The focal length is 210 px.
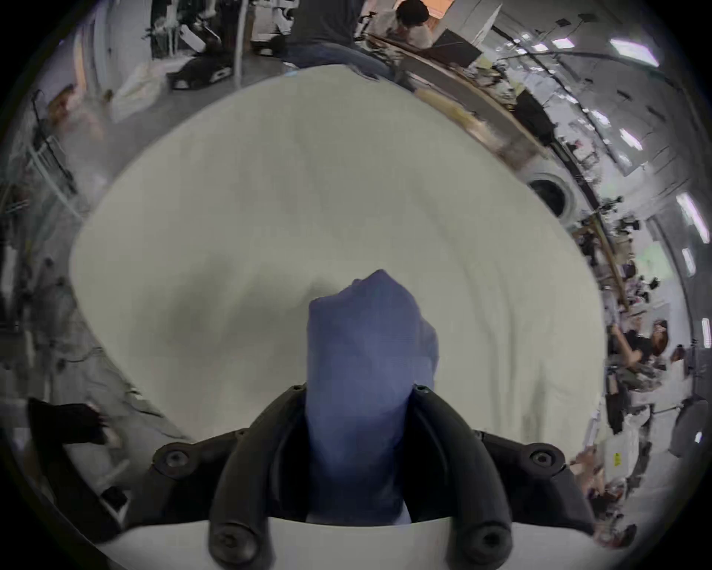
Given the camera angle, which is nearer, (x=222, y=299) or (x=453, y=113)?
(x=222, y=299)

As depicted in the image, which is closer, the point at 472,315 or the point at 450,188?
the point at 472,315

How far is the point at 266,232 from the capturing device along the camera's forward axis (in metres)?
0.253

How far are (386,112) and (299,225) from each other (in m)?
0.455

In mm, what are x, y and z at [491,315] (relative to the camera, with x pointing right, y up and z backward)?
(236, -53, -317)

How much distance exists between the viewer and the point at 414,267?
0.290m

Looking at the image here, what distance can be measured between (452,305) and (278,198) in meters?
0.295

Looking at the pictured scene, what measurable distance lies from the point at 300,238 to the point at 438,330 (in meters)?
0.223

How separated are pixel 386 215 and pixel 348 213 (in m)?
0.059

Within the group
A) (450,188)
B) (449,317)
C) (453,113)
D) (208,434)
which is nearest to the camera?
(208,434)

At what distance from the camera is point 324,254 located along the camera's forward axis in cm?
26.9

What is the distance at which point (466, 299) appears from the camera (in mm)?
307

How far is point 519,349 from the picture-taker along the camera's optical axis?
12.65 inches

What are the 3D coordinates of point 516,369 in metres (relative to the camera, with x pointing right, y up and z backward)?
(0.301, -0.158, -0.303)

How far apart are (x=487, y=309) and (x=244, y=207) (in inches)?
16.09

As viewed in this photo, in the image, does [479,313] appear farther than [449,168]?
No

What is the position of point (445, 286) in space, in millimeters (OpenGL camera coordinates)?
(133, -2, -299)

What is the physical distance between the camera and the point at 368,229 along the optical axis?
0.288 m

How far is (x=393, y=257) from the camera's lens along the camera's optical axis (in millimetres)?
285

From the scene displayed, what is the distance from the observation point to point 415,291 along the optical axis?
0.279 metres

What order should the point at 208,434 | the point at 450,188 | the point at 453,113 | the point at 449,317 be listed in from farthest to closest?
the point at 453,113 → the point at 450,188 → the point at 449,317 → the point at 208,434

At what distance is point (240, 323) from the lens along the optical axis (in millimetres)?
215

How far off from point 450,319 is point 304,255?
8.70 inches
